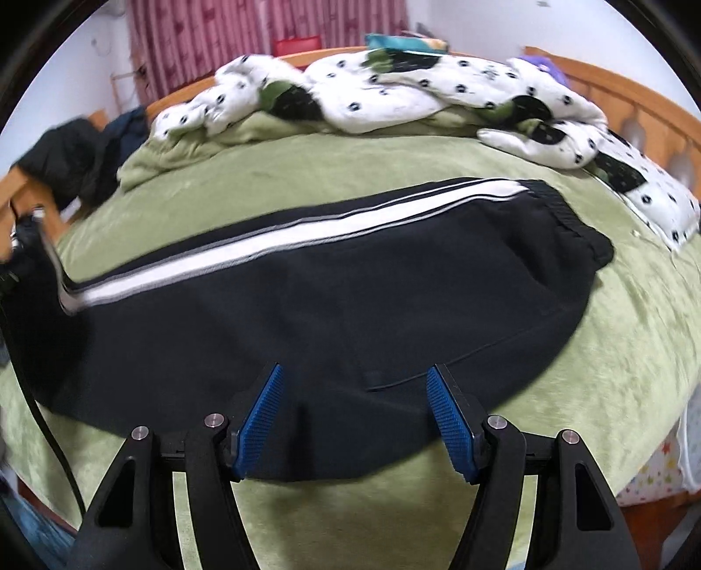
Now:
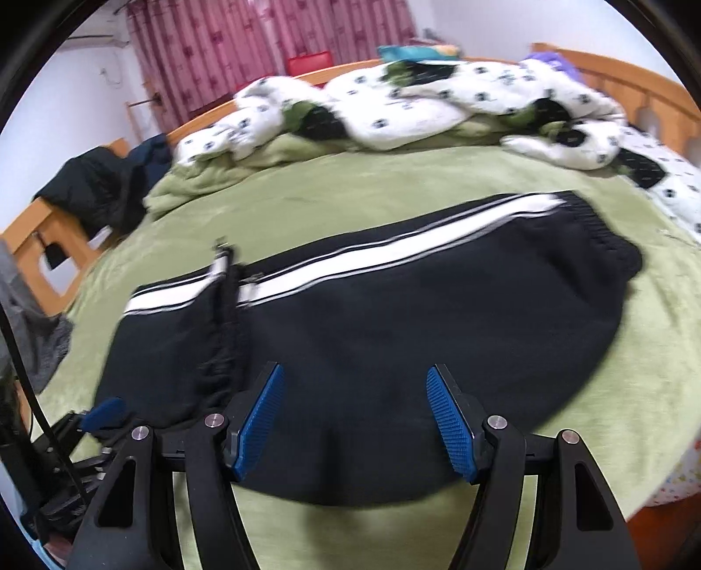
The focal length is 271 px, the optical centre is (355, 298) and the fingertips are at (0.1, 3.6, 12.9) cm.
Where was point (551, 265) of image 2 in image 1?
[512, 247]
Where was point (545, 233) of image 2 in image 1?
[508, 217]
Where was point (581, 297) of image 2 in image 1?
[543, 282]
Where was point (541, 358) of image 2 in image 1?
[497, 338]
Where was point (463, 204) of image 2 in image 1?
[425, 185]
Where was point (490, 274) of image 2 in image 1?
[445, 251]
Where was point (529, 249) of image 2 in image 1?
[489, 230]
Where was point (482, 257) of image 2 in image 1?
[439, 235]
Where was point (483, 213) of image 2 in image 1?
[444, 193]
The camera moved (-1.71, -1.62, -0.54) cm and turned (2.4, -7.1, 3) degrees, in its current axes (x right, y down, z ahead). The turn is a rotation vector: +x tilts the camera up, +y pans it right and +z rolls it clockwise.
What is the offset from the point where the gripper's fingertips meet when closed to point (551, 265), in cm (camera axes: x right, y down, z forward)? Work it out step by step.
In image 1: (512, 247)
Lens distortion: too large to triangulate
Estimated depth ≈ 21.5 cm
Right of the camera ≈ 19.5 cm
Down from the camera ≈ -3.3 cm
From the fingertips = (right, down, depth) - fingertips = (19.5, -3.3, 21.5) - (0.1, 3.6, 12.9) = (19.4, -6.9, 8.6) cm
Is that point where the fingertips would close? no
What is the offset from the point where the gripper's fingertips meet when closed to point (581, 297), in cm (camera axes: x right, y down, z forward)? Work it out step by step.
In image 1: (543, 282)
Lens distortion: too large to triangulate
Estimated depth ≈ 18.5 cm
Right of the camera ≈ 20.9 cm
Down from the camera ≈ -0.1 cm
From the fingertips = (right, down, depth) - fingertips = (20.9, -0.1, 18.5) - (0.1, 3.6, 12.9) = (20.8, -3.7, 5.6) cm
Is that point where the fingertips would close? no
